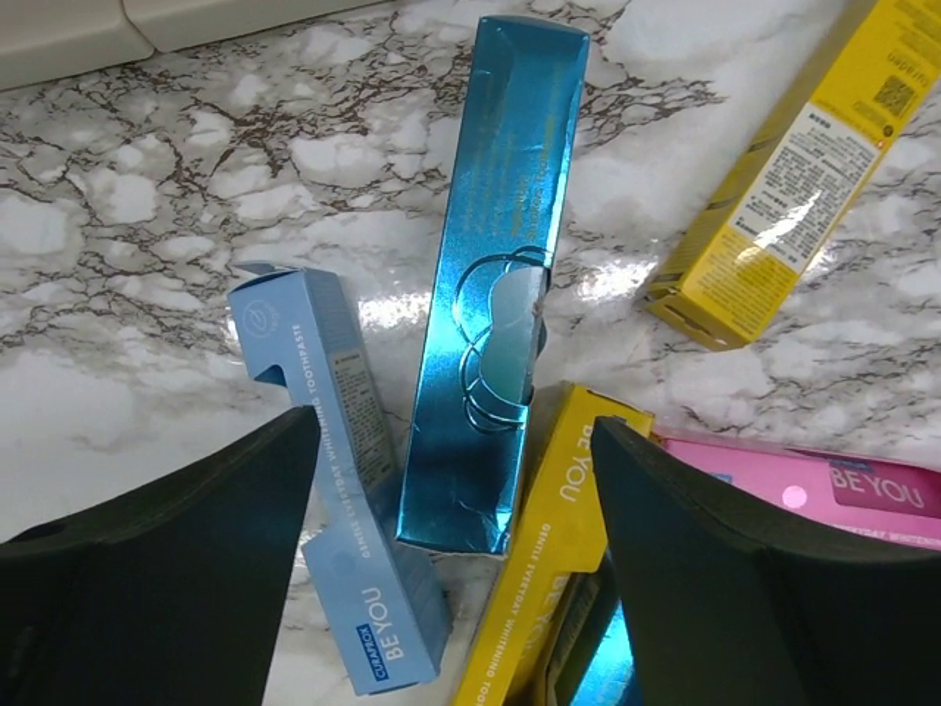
[request] Give the lateral move that would center the gripper on the matte yellow carton at <750, 246>. Give it in centimetres.
[reply] right 10.9
[request] Align with the slim metallic teal-blue carton at <527, 72>: left or right?
[reply] right
[request] L/R offset to the pink carton at <879, 499> from the tips in centimetres?
[reply] right 16.0
[request] Going 5.2 centimeters along the direction the fingers point: short of the matte yellow carton at <750, 246> still?
[reply] Yes.
